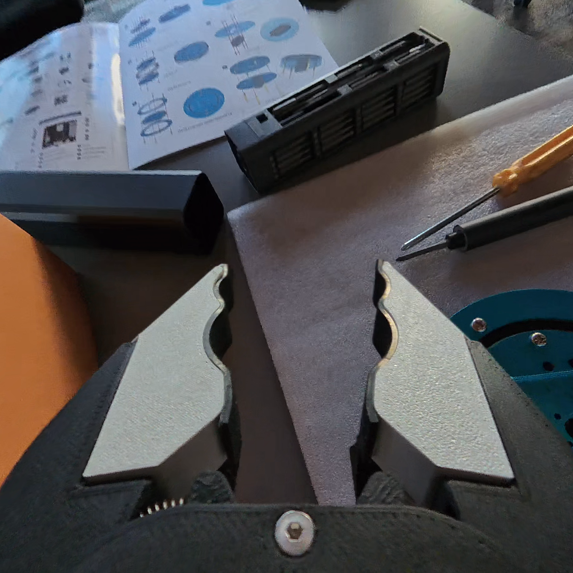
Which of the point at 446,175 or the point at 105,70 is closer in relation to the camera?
the point at 446,175

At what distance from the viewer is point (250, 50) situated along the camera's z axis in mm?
351

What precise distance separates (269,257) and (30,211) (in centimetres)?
16.6

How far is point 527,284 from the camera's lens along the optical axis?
18.3 centimetres

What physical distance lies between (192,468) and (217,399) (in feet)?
0.047

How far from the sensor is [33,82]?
1.301 feet

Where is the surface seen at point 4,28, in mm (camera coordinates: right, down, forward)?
(-889, -814, 1161)

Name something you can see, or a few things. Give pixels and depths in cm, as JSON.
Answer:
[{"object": "dark sleeve", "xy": [97, 197], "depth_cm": 23.4}, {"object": "grey foam mat", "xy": [339, 263], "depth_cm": 21.7}, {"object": "open manual", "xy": [207, 66], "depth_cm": 35.2}, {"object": "orange-edged box", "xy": [9, 329], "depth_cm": 16.6}, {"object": "black slotted bit case", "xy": [339, 118], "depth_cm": 24.5}, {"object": "orange-handled screwdriver", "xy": [541, 158], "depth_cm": 20.1}]

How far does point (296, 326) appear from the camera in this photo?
0.665 feet

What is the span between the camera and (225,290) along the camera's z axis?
12.3cm

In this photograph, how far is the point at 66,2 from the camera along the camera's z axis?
3.882ft

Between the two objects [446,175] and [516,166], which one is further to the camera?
[446,175]

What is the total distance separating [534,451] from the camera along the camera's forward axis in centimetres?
6.1

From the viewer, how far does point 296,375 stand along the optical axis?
7.44 inches

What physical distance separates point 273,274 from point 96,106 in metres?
0.284

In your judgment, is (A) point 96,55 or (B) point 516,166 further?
(A) point 96,55

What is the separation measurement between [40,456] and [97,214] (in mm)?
196

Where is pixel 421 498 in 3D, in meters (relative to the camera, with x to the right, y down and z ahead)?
(0.026, 0.042, 0.064)
